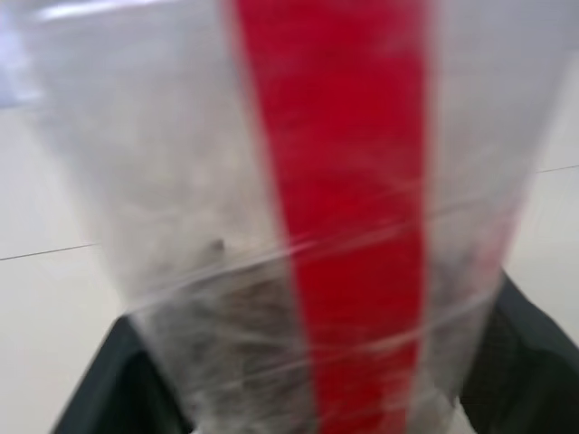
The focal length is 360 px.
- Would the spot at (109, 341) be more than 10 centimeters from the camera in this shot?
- no
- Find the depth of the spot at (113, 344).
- roughly 6.4 centimeters
